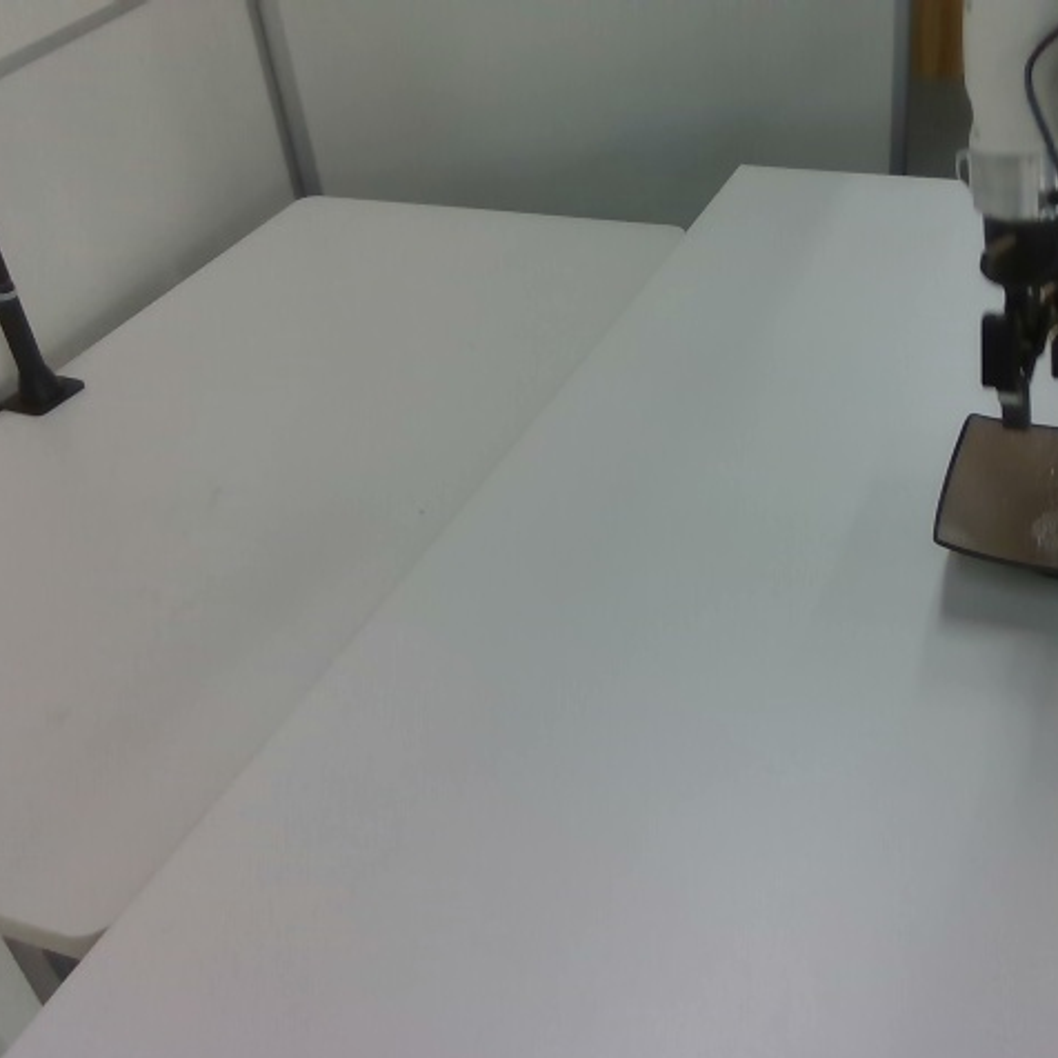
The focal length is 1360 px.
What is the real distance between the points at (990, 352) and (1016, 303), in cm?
4.3
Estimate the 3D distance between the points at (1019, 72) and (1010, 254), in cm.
13.5
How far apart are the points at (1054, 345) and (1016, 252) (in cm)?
13.9
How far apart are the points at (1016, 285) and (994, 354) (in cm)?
5.4
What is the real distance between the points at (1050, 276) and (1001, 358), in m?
0.069
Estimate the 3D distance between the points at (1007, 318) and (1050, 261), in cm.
5.2
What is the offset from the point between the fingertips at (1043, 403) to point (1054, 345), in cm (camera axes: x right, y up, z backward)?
1.4, 4.9, -1.7
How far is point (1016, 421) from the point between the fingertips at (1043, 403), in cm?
5.8
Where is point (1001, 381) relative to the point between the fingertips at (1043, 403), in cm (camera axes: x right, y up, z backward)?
-5.2, 1.0, 7.2
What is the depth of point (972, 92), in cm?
95.9
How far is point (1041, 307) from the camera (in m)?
1.032
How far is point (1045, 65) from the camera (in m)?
0.920
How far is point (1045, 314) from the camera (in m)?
1.031
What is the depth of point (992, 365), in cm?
102.6
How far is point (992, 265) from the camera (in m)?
1.025
